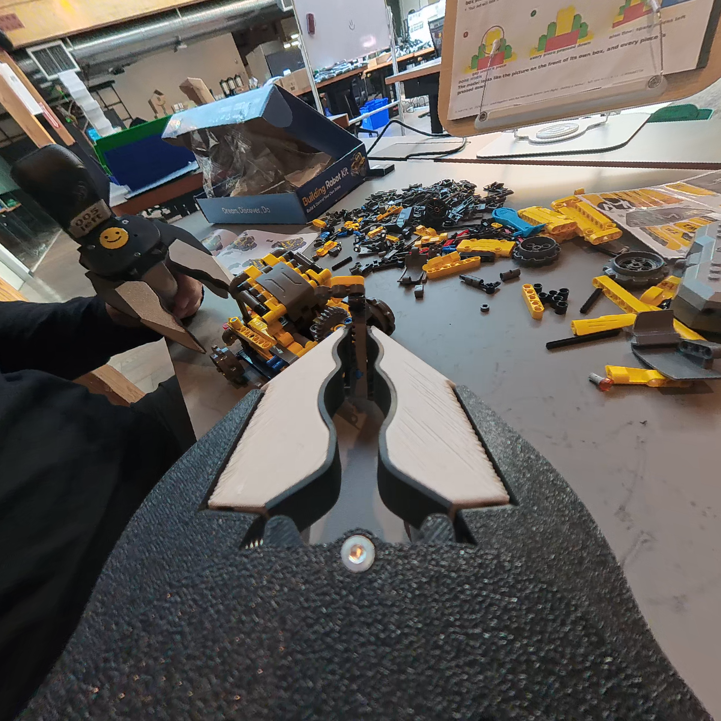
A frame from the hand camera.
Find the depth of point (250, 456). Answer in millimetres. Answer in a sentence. That's 73 millimeters.
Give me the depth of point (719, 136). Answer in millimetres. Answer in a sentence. That's 379 millimeters.
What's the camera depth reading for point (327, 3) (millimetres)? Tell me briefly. About 2431 millimeters.
